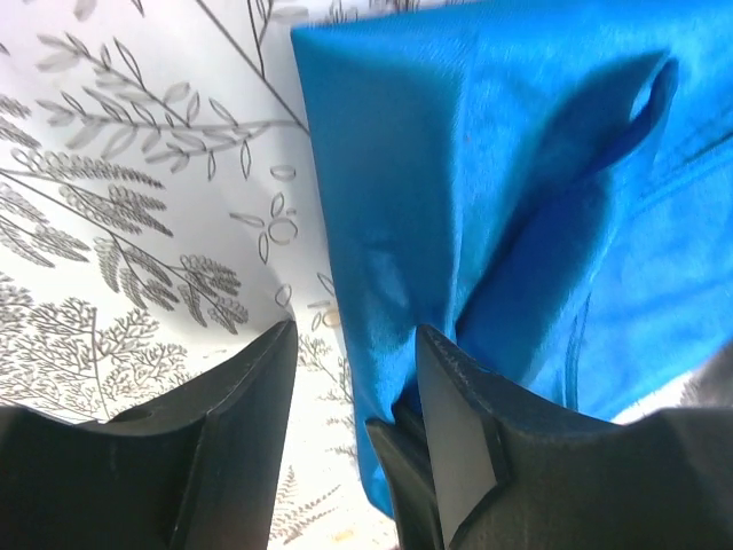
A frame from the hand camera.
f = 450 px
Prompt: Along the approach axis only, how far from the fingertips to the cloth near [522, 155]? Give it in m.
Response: 0.027 m in the pointing direction.

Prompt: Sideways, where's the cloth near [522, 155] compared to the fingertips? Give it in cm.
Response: Something like 4.8 cm right.

